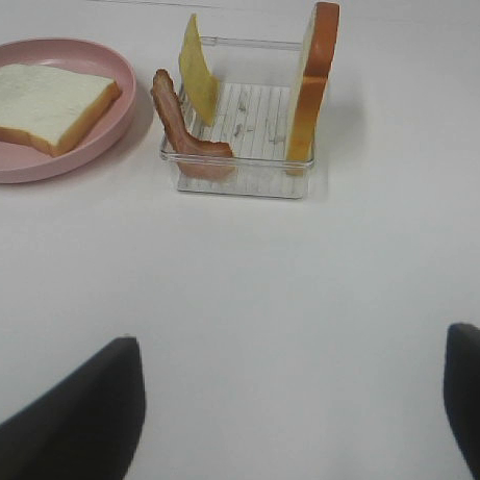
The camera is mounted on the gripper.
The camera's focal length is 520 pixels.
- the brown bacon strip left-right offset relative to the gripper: 3.7 inches left
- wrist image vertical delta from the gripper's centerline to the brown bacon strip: 0.6 inches up
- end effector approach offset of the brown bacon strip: 13.8 inches
